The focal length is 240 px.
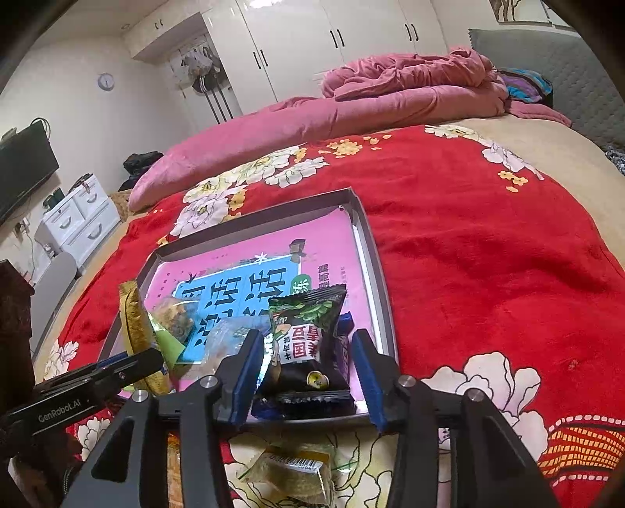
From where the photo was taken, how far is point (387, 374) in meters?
0.08

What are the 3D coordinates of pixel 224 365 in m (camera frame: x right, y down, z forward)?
(-0.034, 0.037, 0.087)

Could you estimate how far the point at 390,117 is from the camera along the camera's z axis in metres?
0.51

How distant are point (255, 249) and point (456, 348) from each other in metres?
0.23

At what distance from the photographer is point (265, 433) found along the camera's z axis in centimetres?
13.3

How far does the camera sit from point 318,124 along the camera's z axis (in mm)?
524

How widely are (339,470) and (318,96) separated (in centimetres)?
269.1

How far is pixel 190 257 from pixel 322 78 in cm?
248.8

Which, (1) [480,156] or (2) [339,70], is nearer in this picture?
(1) [480,156]

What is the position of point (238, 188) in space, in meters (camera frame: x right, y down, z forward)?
(-0.131, -0.155, 0.406)

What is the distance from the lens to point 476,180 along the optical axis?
0.23 metres

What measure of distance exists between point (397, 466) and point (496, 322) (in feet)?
0.47

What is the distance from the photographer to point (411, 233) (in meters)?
0.21

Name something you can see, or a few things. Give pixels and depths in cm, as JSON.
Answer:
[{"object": "glossy black-and-green pillow packet", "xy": [309, 340], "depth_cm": 11.4}]

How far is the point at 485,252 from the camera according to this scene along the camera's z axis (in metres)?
0.16

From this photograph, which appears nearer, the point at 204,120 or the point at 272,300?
the point at 272,300

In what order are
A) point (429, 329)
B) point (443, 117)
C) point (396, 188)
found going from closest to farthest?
point (429, 329) → point (396, 188) → point (443, 117)

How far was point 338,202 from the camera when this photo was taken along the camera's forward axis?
0.858ft
